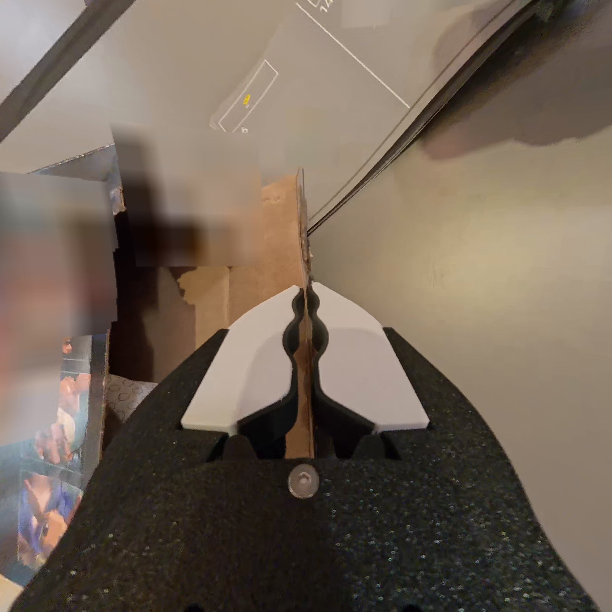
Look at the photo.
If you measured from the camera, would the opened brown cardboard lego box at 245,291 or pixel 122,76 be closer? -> the opened brown cardboard lego box at 245,291
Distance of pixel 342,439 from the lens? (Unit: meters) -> approx. 0.073 m
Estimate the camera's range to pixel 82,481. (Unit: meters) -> approx. 0.127 m
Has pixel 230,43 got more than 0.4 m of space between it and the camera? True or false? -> false
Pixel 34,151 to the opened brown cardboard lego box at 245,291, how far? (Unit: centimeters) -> approx. 32.8 cm
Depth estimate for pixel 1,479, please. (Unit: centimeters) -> approx. 15.0 cm
